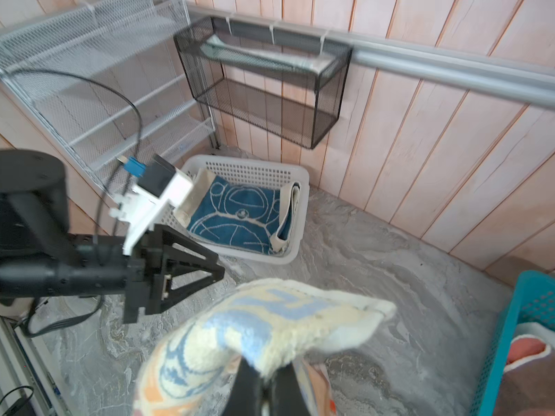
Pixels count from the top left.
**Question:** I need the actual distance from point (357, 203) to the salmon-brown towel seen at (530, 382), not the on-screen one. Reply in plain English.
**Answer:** Roughly 42.0 centimeters in a straight line.

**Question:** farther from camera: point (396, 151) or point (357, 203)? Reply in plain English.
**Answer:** The more distant is point (357, 203).

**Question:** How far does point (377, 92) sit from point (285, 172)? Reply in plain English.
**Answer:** Roughly 26.8 centimeters in a straight line.

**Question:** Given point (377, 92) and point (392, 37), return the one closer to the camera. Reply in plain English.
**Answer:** Point (392, 37) is closer to the camera.

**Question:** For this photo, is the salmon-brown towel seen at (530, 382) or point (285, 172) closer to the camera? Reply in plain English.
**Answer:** That's the salmon-brown towel seen at (530, 382).

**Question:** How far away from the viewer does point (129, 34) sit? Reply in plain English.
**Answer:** Roughly 44.6 centimeters.

